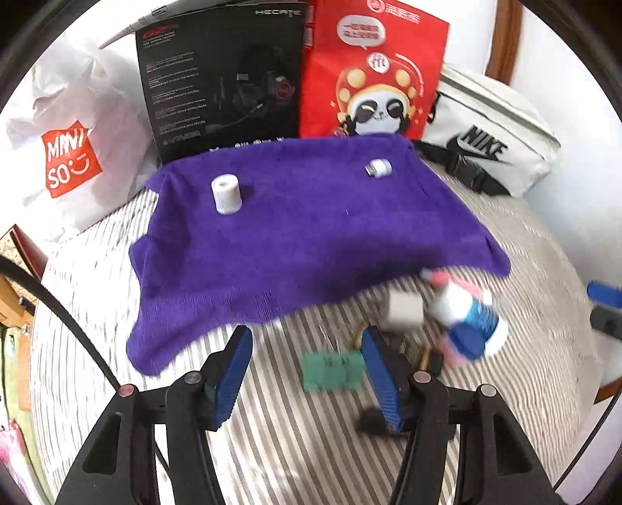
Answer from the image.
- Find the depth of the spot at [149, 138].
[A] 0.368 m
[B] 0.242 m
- B
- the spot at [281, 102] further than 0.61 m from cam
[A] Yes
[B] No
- B
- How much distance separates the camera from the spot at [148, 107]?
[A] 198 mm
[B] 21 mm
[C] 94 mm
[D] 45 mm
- A
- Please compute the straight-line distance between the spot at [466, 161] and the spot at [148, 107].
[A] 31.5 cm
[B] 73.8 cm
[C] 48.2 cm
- C
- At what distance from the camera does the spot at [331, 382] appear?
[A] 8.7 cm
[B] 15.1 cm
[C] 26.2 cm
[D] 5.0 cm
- B
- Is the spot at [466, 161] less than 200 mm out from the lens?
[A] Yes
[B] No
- B
